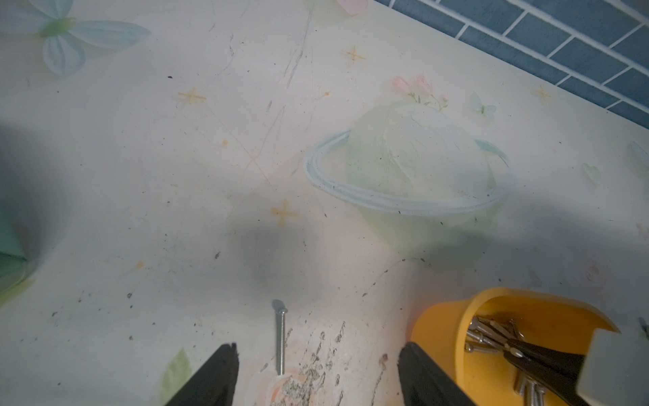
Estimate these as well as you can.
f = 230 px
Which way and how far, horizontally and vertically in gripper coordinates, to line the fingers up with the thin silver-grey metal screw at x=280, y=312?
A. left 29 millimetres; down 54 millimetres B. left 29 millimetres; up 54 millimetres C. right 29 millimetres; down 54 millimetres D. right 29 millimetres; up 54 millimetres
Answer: A.
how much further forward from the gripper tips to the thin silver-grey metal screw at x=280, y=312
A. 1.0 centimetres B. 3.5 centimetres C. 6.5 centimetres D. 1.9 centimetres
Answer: C.
